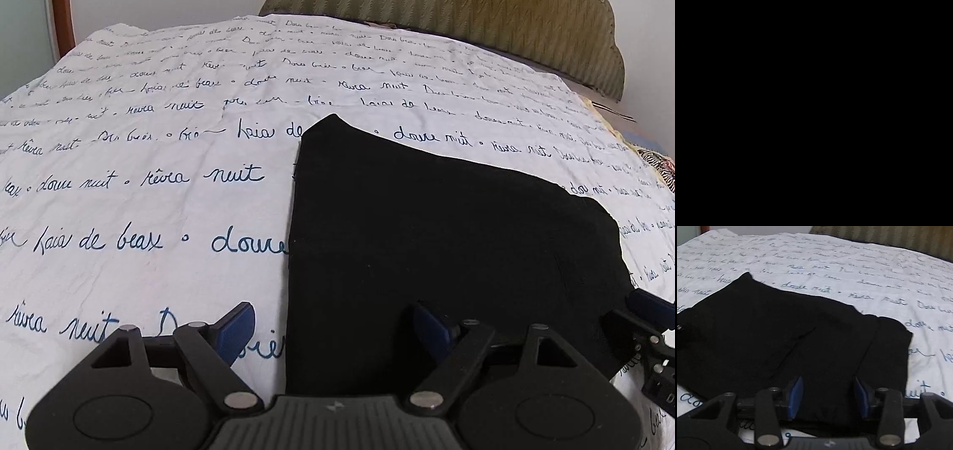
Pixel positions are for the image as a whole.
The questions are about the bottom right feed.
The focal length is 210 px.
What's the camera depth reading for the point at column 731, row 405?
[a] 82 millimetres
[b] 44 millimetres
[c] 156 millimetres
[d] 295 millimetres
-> [a]
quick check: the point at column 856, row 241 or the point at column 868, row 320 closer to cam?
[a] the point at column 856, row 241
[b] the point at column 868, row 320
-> [b]
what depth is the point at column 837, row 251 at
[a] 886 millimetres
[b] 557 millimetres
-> [b]
